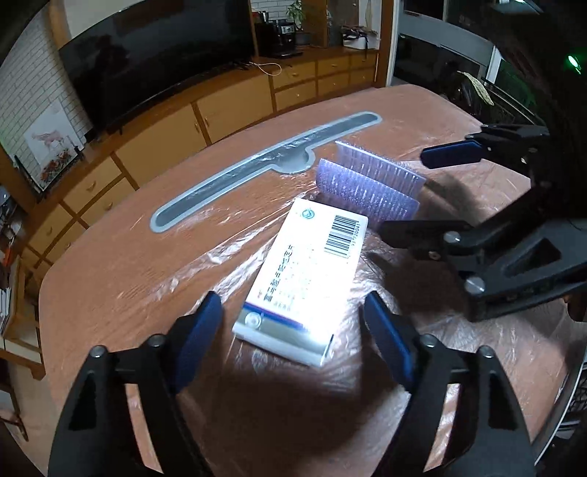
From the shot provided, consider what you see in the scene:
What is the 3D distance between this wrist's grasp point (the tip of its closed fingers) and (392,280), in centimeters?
6.6

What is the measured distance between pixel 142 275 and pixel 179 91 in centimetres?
157.3

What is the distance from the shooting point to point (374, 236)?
15.1cm

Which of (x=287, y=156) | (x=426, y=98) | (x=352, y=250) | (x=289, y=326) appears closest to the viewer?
(x=289, y=326)

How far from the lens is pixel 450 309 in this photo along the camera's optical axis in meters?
0.119

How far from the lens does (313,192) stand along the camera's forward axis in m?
0.174

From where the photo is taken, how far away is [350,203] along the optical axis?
147 mm

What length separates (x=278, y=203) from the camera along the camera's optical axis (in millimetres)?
171

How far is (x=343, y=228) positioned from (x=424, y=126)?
219mm

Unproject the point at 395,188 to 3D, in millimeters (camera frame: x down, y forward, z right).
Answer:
(-37, 144, 73)

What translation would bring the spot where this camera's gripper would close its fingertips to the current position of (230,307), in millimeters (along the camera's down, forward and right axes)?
(7, 2, -37)

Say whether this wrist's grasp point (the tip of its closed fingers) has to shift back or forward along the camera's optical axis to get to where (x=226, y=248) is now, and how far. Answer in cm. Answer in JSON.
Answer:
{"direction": "forward", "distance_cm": 2.3}

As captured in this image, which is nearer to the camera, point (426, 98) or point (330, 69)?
point (426, 98)

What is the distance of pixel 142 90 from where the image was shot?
36.37 inches

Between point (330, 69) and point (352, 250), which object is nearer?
point (352, 250)

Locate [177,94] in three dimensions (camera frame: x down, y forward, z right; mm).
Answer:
(-980, 1133, -760)

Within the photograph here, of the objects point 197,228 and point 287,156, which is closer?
point 197,228

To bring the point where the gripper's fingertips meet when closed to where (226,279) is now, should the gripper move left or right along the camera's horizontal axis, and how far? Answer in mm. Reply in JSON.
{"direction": "left", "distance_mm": 42}

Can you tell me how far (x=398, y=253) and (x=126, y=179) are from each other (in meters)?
1.521

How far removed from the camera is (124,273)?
14.8 cm

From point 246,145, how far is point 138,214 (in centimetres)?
12.9

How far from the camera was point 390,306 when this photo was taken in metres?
0.125

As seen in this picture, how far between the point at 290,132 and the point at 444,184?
166 mm

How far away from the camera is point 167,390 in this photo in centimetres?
4.9

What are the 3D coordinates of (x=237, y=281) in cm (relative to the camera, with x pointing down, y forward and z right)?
(2.6, 14.1, -3.5)

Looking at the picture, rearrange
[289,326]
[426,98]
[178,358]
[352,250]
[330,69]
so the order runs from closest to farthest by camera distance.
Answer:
[178,358] → [289,326] → [352,250] → [426,98] → [330,69]

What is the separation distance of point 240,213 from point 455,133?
299 millimetres
